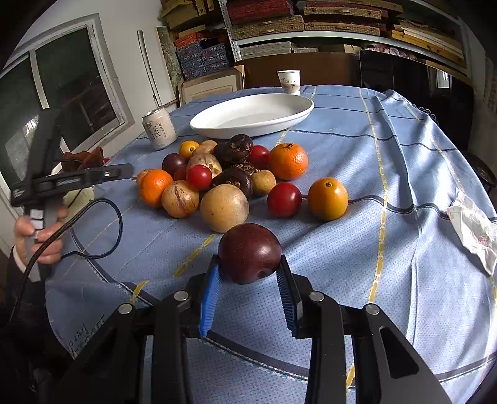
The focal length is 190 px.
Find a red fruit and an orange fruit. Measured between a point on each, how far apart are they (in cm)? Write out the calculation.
Red fruit: pixel (285, 197), depth ≈ 16.6 cm
Orange fruit: pixel (289, 162), depth ≈ 19.7 cm
Gap in the image plane ≈ 4.2 cm
Depth gap = 19.7 - 16.6 = 3.1 cm
Straight-line distance = √(gap in the image plane² + depth gap²) = √(4.2² + 3.1²) = 5.2 cm
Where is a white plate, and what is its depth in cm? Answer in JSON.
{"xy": [259, 114], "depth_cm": 40.3}
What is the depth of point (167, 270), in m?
0.150
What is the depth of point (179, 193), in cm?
19.1
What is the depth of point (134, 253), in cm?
17.0
